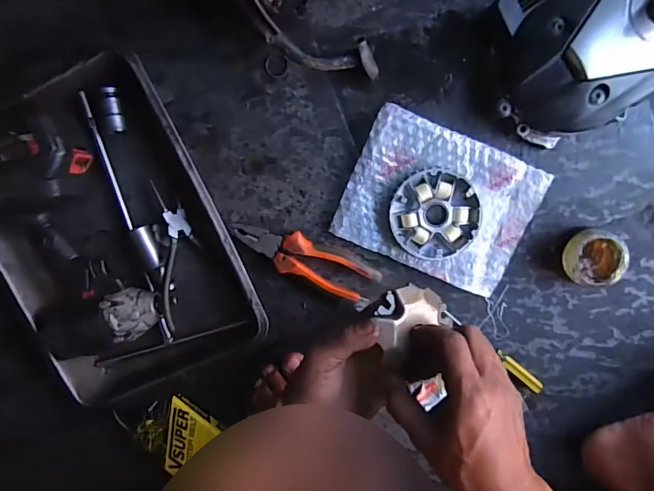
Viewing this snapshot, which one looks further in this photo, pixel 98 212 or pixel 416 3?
pixel 98 212

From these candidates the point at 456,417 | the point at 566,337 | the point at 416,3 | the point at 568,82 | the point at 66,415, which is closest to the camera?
the point at 456,417

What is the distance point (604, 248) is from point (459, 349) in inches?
9.58

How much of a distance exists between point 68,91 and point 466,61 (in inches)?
16.65

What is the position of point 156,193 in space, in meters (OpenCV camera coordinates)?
(-0.189, -0.058, 0.485)

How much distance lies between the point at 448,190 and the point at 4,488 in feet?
2.070

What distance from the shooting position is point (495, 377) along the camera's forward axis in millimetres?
329

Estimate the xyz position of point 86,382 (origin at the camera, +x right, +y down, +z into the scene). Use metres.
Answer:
(-0.279, 0.159, 0.510)

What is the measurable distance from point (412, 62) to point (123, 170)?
33.6 centimetres

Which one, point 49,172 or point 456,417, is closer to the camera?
point 456,417

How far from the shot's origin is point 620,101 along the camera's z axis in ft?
1.366

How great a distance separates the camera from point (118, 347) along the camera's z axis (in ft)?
1.567

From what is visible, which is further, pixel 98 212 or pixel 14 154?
pixel 98 212

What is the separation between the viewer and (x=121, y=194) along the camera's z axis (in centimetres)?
49.0

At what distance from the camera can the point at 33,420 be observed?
55.2 cm

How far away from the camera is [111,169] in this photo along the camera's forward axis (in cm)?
48.7

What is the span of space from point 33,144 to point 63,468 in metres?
0.424

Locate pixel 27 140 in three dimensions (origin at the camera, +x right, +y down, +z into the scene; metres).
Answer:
(-0.287, -0.101, 0.420)

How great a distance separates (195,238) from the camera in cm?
49.5

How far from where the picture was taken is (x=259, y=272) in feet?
1.678

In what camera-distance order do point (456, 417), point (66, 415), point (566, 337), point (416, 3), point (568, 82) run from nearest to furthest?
point (456, 417) → point (568, 82) → point (416, 3) → point (566, 337) → point (66, 415)

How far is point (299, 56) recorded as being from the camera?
1.404ft

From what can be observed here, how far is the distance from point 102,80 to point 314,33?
0.750 feet
